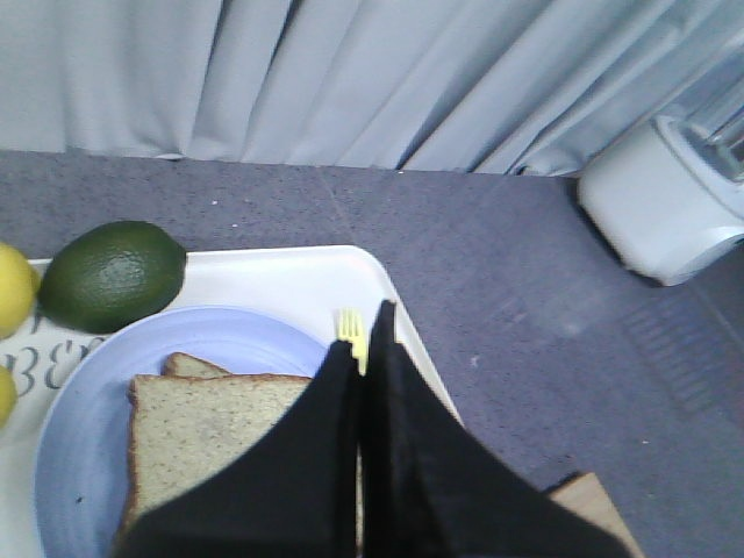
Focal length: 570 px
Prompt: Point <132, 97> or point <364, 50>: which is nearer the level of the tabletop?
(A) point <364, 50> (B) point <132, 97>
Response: (B) point <132, 97>

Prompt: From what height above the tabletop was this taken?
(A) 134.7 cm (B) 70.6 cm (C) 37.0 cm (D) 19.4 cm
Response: (C) 37.0 cm

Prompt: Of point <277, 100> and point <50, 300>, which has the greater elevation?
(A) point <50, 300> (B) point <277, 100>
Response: (B) point <277, 100>

